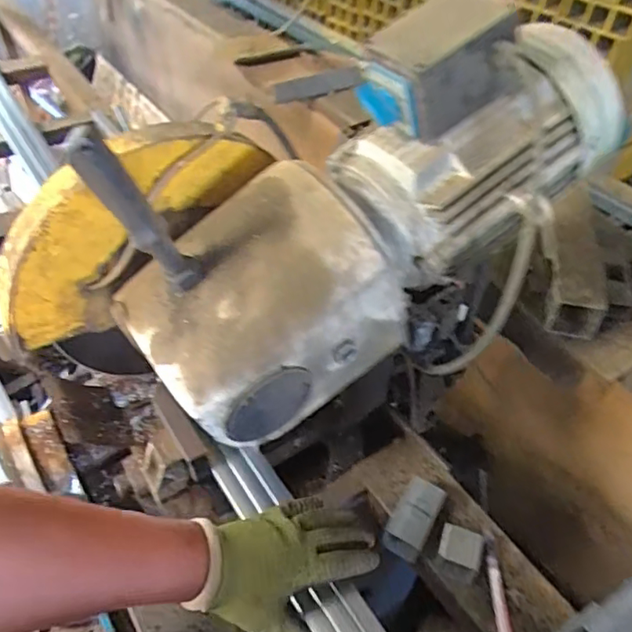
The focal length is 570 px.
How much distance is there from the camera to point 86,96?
49.51 inches

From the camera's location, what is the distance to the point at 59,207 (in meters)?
0.514

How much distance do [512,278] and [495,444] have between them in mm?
942

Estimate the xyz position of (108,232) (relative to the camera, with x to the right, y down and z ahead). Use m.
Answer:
(-0.207, -0.083, 0.567)

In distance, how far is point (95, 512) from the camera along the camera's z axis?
47.1 cm

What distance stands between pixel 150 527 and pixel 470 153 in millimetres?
464

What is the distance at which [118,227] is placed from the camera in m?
0.566

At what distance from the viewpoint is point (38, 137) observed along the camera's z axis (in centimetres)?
108.0

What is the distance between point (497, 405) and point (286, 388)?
914mm

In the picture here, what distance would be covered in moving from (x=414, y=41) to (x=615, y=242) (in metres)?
0.715

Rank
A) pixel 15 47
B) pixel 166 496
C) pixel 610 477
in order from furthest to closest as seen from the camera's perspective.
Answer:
pixel 15 47
pixel 610 477
pixel 166 496

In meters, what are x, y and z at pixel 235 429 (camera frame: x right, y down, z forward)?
(-0.076, 0.107, 0.539)

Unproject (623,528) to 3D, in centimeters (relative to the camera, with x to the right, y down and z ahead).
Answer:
(67.1, 46.2, 123.9)

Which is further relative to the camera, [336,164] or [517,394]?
[517,394]

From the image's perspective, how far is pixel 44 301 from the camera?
1.871 feet

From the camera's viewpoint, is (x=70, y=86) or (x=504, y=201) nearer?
(x=504, y=201)

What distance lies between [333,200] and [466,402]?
965mm

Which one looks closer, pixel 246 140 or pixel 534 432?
pixel 246 140

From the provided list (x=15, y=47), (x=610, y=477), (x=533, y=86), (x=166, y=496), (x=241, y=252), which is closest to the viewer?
(x=241, y=252)

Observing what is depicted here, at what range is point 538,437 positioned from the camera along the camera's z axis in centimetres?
130.5

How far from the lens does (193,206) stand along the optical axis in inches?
24.27

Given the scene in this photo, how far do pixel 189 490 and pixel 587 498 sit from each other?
97.3 cm

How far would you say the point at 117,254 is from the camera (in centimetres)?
58.6
